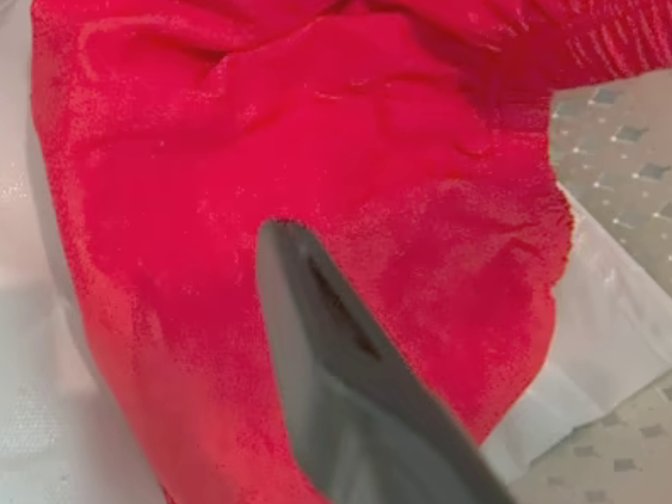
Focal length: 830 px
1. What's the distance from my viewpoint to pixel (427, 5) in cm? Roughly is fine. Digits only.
24
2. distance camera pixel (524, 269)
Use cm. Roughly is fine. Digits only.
25
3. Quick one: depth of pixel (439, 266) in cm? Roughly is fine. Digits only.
25
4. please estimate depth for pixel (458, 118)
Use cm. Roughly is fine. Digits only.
26
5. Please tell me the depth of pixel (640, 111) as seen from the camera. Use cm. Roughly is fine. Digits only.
27
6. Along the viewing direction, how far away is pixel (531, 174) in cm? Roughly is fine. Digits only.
26
